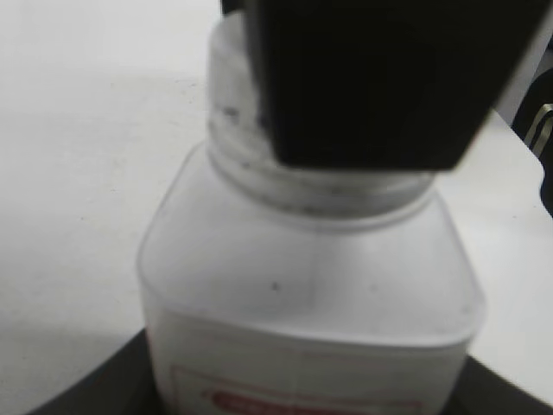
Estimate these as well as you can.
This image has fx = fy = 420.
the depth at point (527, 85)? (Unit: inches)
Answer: 28.2 inches.
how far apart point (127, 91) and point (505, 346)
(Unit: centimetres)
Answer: 29.6 centimetres.
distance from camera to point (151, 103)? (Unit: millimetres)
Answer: 319 millimetres.
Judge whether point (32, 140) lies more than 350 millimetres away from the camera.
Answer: No.
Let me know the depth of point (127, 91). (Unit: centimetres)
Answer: 33.0 centimetres.
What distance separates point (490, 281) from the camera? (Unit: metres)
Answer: 0.205 metres.
